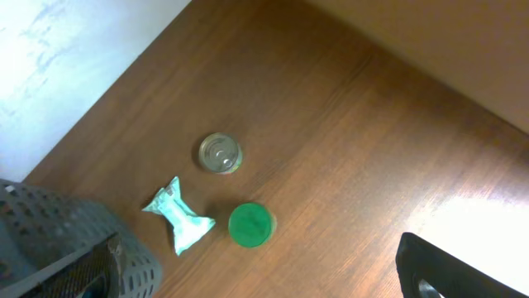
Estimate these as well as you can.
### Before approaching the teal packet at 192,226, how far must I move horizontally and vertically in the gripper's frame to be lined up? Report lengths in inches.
Shift 4.9in to the left and 9.6in down.

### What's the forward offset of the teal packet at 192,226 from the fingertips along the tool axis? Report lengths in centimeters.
29.3cm.

